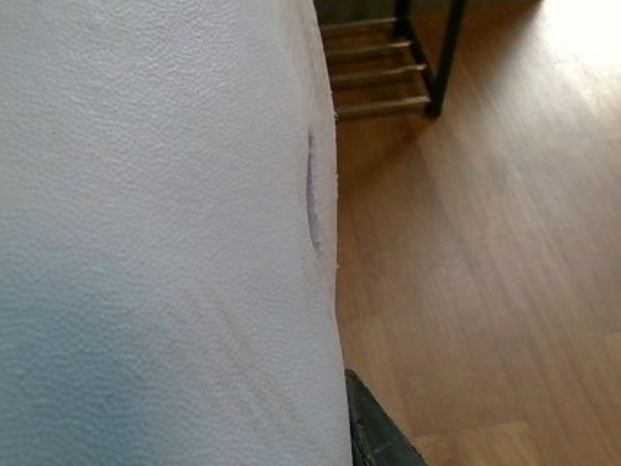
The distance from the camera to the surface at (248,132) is 7.3 centimeters.
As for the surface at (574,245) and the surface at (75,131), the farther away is the surface at (574,245).
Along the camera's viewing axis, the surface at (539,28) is 93.5 centimeters out.
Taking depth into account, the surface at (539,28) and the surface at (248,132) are 98.3 centimeters apart.
